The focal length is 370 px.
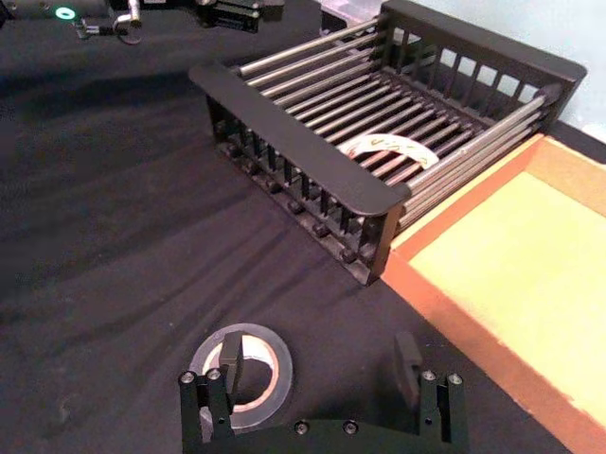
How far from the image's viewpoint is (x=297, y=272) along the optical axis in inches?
11.12

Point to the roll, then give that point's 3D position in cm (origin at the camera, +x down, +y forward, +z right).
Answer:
(267, 353), at (7.3, 22.6, -2.3)

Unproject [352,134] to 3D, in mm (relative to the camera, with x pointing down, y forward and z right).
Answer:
(-100, 379, 48)

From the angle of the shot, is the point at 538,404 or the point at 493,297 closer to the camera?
the point at 538,404

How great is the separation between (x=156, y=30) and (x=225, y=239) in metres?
0.446

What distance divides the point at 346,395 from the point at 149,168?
0.275 metres

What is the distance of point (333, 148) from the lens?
24.0 centimetres

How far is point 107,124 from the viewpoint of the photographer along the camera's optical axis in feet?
1.345

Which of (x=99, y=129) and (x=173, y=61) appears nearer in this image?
(x=99, y=129)

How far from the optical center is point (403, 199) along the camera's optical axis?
21.9 centimetres

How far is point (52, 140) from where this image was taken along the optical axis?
0.391 m

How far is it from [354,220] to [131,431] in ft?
0.666

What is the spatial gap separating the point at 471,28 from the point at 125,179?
36.1 cm

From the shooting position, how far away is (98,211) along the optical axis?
32.5 centimetres

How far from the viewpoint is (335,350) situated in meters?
0.243

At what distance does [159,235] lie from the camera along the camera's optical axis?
307mm

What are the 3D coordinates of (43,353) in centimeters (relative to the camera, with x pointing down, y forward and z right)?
(8.0, 24.3, -17.3)

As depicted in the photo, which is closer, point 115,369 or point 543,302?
point 115,369
